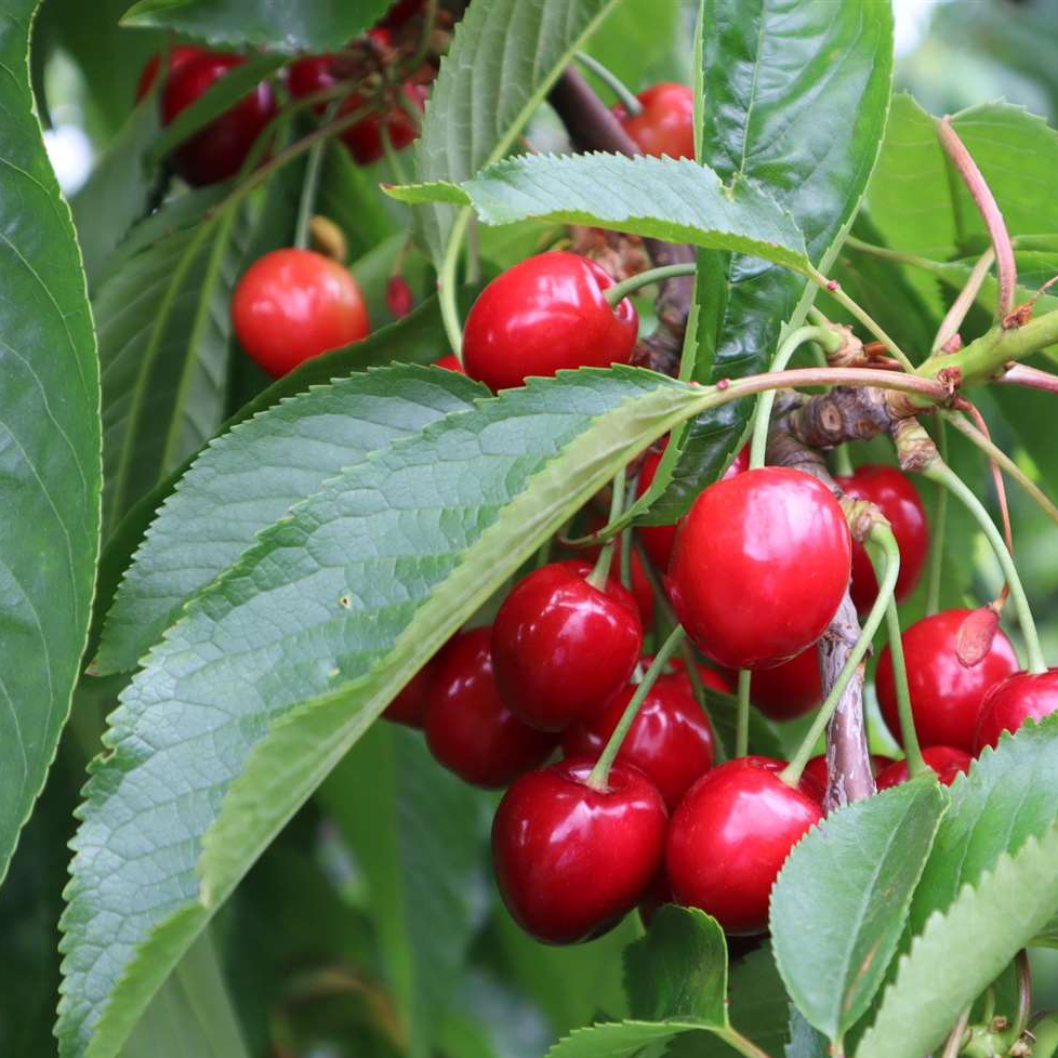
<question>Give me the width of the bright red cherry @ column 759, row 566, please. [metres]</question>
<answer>Approx. 0.021 metres.</answer>
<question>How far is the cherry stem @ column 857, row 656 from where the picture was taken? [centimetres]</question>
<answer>Approx. 28.4 centimetres.</answer>
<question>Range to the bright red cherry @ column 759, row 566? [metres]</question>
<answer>Approx. 0.271 metres.</answer>
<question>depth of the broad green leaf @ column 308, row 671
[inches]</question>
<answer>Approx. 10.1 inches.</answer>
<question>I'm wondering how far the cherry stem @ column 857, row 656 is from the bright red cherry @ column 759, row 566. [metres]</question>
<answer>Approx. 0.021 metres.</answer>
